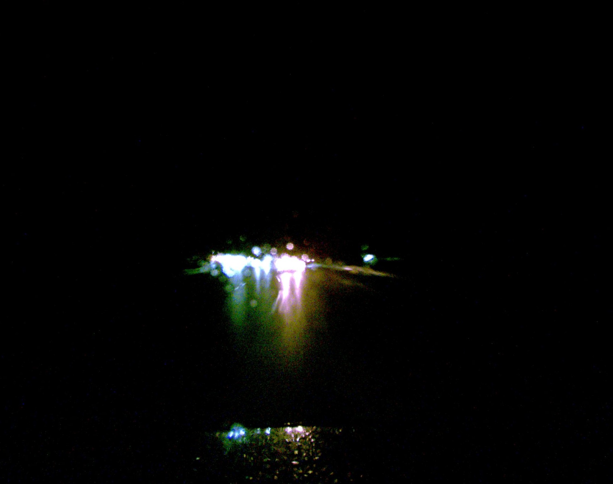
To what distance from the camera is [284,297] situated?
1305 cm

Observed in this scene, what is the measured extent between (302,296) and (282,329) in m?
5.55

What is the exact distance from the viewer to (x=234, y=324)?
8276 millimetres

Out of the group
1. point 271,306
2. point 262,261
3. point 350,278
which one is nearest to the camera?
point 271,306

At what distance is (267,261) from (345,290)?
41.7m

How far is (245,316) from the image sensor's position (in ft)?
30.0

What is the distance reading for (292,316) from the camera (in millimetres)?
8979

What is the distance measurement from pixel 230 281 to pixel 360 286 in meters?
10.6

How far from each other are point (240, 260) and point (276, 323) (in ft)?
204

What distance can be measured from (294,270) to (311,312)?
964 inches

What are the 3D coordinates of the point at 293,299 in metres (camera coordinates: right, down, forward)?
(-0.51, 2.22, 12.45)

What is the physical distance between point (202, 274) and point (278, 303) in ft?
66.7

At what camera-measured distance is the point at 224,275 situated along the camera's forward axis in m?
30.9

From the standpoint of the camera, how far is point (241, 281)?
22862 millimetres

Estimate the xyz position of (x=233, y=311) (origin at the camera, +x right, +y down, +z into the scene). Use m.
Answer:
(-2.36, 2.22, 10.41)

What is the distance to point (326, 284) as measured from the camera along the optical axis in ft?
59.3

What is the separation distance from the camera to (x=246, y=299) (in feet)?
42.8

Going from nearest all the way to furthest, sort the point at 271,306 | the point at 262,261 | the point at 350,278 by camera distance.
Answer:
the point at 271,306
the point at 350,278
the point at 262,261

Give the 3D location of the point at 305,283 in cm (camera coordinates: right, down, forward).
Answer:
(-6, 244, 1902)

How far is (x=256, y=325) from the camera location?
26.3ft

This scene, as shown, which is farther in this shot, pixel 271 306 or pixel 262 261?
pixel 262 261
